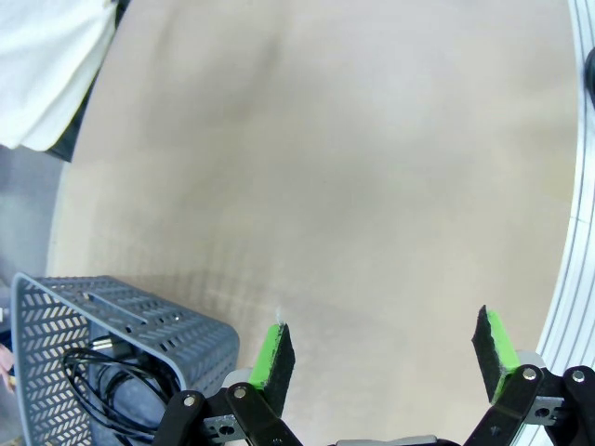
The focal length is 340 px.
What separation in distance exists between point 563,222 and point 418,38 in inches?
9.53

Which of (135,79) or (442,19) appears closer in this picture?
(442,19)

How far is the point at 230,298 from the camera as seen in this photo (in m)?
0.33

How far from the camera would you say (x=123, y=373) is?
0.35 m

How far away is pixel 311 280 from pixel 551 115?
12.12 inches

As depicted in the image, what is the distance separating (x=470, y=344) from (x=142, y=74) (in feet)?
1.58

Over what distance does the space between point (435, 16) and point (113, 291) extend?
1.486ft

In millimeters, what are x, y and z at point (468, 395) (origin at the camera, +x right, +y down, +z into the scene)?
(171, 168, 281)

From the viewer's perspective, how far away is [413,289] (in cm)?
29.7

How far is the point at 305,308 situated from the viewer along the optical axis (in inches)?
12.45

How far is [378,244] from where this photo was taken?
0.30 m

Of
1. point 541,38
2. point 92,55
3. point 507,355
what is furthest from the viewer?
point 92,55

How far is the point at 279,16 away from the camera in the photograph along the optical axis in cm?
33.0

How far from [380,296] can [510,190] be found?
0.17 m

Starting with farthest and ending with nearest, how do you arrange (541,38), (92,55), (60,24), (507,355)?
1. (92,55)
2. (60,24)
3. (541,38)
4. (507,355)

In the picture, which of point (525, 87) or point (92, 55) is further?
point (92, 55)

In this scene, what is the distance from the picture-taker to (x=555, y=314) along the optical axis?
0.865 feet

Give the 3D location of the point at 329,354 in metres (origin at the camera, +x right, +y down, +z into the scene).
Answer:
(0.030, 0.122, 0.310)

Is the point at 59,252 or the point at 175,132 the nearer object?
the point at 175,132

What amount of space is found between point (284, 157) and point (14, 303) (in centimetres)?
32.0

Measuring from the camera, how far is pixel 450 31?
292 millimetres

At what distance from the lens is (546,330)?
265 millimetres

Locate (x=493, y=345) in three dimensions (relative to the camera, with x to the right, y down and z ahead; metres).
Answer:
(0.067, 0.040, 0.098)
